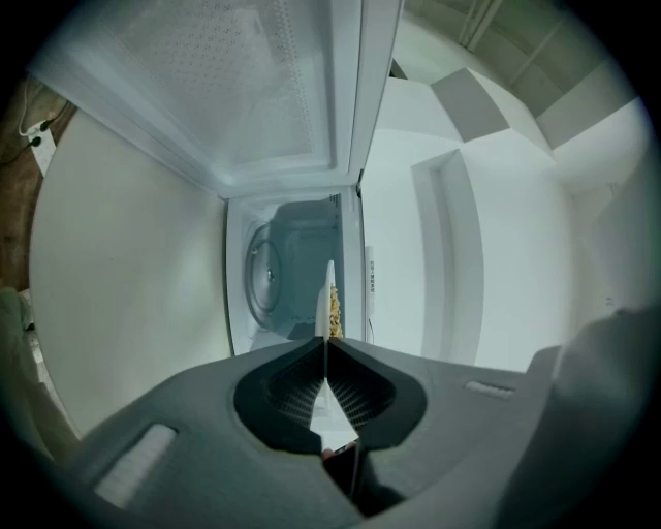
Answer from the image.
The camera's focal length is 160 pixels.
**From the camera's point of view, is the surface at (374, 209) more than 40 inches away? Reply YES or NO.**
NO.

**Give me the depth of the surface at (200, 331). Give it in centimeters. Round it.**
20

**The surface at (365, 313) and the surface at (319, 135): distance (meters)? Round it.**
0.25

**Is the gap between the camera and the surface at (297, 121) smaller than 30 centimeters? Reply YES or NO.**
YES.

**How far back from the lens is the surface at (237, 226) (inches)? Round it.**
10

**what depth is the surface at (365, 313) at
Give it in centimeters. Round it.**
24

